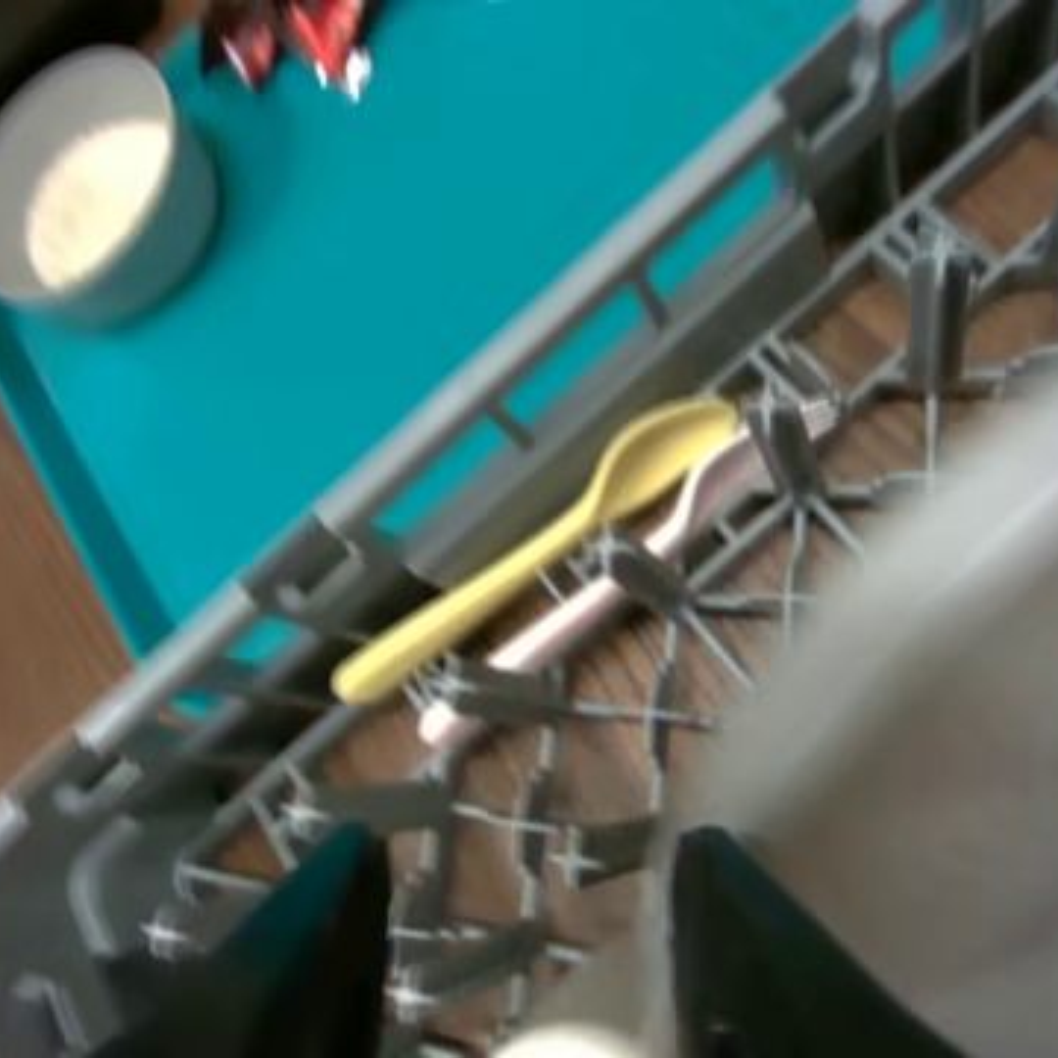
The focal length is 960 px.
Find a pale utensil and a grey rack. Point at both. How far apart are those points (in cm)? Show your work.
Pale utensil: pixel (668, 439), depth ≈ 29.6 cm
Grey rack: pixel (133, 841), depth ≈ 31.8 cm
Gap across the image ≈ 22.0 cm
Depth gap = 31.8 - 29.6 = 2.2 cm
Distance = √(gap across the image² + depth gap²) = √(22.0² + 2.2²) = 22.1 cm
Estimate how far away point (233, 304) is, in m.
0.421
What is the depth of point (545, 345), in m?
0.250
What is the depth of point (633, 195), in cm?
36.3
